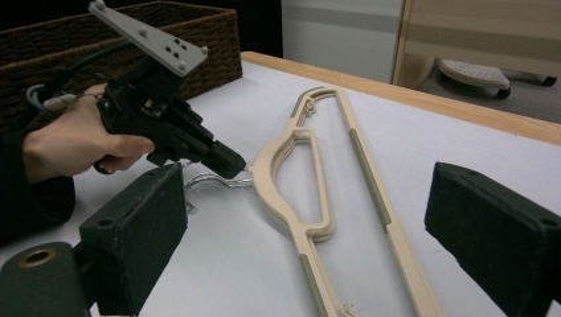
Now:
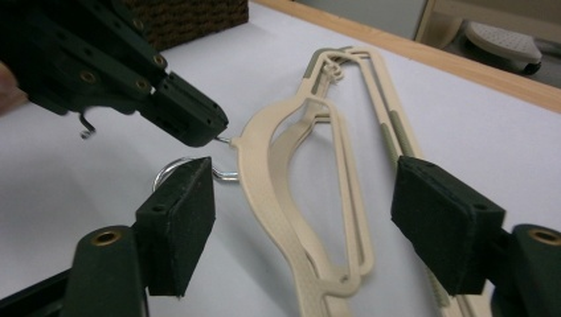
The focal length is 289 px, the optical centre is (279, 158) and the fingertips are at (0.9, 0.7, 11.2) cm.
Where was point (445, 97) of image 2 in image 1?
[392, 118]
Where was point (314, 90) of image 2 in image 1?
[297, 123]
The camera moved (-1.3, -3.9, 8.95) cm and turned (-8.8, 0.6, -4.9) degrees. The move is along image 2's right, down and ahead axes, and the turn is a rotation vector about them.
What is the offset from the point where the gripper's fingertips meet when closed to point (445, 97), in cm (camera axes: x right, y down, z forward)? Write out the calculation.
Match in image 1: (392, 118)
Lens distortion: small
Without the rotation = (392, 118) rotated by (8.8, -0.6, 4.9) degrees = (397, 82)
Parallax in x = 397 - 445 = -48 px
Pixels from centre = 397 - 279 = 118 px
Depth = (focal length * move right - pixels from centre * move ahead) / parallax = (289 * (-1.3) - 118 * 8.95) / (-48) = (-375.7 - 1056.1) / (-48) = -1431.8 / (-48) = 29.8 cm
Right of the camera = (x - centre x) * depth / focal length = (445 - 279) * 29.8 / 289 = 17.1 cm
Down from the camera = (y - centre y) * depth / focal length = (97 - 158) * 29.8 / 289 = -6.3 cm
Offset = (right, down, depth) - fingertips = (17.1, -6.3, 29.8) - (0.9, 0.7, 11.2) = (16.2, -7.0, 18.6) cm
If I closed now, would that point be between the fingertips? no
